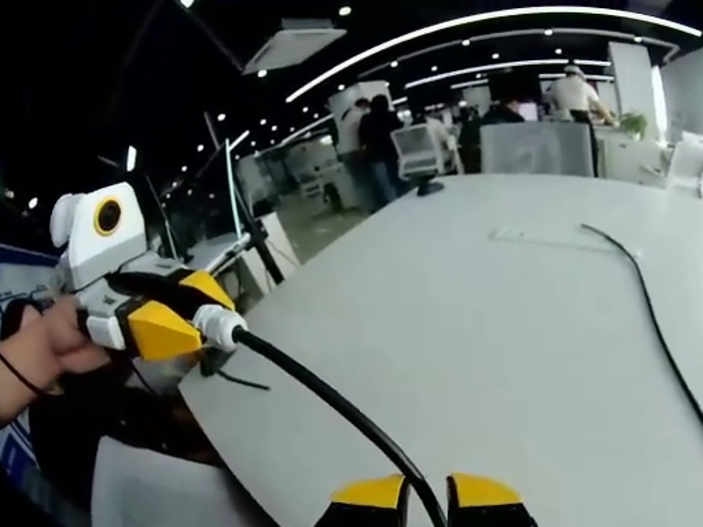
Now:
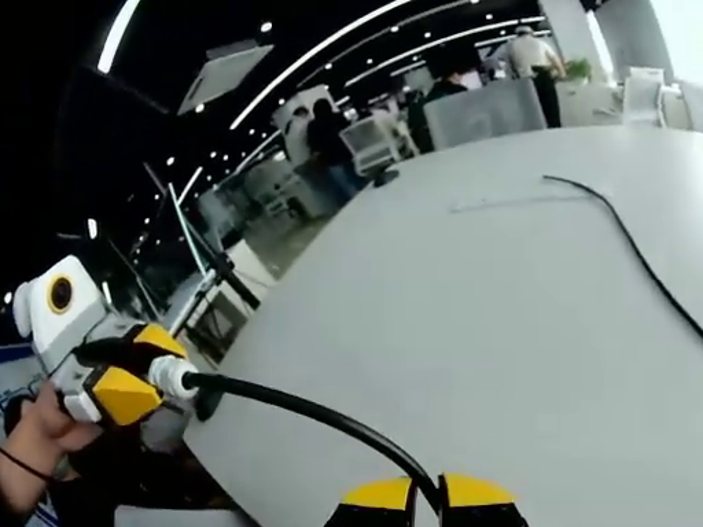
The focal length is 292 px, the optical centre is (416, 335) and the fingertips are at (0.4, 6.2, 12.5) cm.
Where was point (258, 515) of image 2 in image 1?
[248, 483]
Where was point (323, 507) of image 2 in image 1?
[312, 492]
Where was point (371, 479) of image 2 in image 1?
[363, 476]
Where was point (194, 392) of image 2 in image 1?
[237, 347]
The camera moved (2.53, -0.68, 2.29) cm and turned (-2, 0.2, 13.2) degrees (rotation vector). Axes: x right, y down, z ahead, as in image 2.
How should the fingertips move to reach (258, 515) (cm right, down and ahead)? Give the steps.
In image 1: (248, 483)
Lens distortion: too large to triangulate
Estimated depth ≈ 25.1 cm
Right of the camera ≈ -18.2 cm
Down from the camera ≈ 20.7 cm
Offset = (right, down, depth) - fingertips = (-18.2, 20.7, 25.1) - (0.4, 6.2, 12.5) = (-18.6, 14.5, 12.6) cm
Between the fingers? no
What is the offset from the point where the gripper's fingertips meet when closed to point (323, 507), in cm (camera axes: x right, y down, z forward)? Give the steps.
In image 1: (312, 492)
Lens distortion: too large to triangulate
Estimated depth ≈ 23.5 cm
Right of the camera ≈ -9.0 cm
Down from the camera ≈ 16.5 cm
Offset = (right, down, depth) - fingertips = (-9.0, 16.5, 23.5) - (0.4, 6.2, 12.5) = (-9.4, 10.3, 11.0) cm
Between the fingers? no
